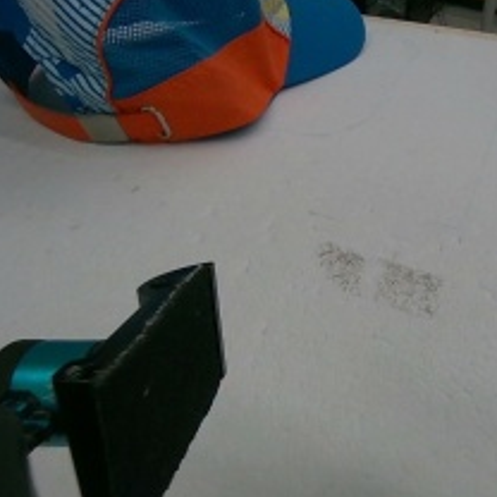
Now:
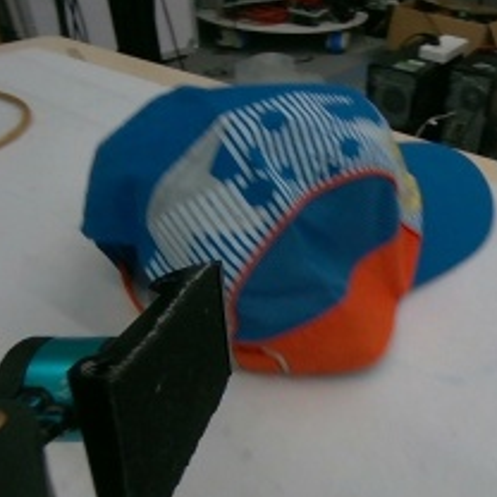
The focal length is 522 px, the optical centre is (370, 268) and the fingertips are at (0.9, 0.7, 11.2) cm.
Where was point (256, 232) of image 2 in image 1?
out of view
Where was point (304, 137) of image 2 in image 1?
out of view
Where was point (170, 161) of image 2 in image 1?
out of view
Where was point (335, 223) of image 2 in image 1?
out of view
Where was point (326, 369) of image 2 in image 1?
[203, 131]
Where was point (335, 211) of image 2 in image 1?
out of view
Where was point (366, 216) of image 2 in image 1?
out of view
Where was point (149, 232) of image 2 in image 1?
[18, 4]
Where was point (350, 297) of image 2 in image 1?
[216, 59]
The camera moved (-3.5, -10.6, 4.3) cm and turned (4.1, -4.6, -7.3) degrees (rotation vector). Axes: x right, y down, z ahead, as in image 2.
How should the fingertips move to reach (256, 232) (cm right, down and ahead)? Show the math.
Same point in image 1: out of view, so can't triangulate
Depth ~ 20.1 cm
Right of the camera = (x - centre x) * depth / focal length = (256 - 370) * 20.1 / 522 = -4.4 cm
Down from the camera = (y - centre y) * depth / focal length = (232 - 268) * 20.1 / 522 = -1.4 cm
From the fingertips = (right, down, depth) - fingertips = (-4.4, -1.4, 20.1) - (0.9, 0.7, 11.2) = (-5.3, -2.1, 8.9) cm
Between the fingers? no
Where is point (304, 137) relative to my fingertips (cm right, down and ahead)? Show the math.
Same point in image 1: out of view, so can't triangulate
Depth ~ 21.7 cm
Right of the camera = (x - centre x) * depth / focal length = (304 - 370) * 21.7 / 522 = -2.7 cm
Down from the camera = (y - centre y) * depth / focal length = (137 - 268) * 21.7 / 522 = -5.4 cm
From the fingertips = (right, down, depth) - fingertips = (-2.7, -5.4, 21.7) - (0.9, 0.7, 11.2) = (-3.6, -6.1, 10.5) cm
Between the fingers? no
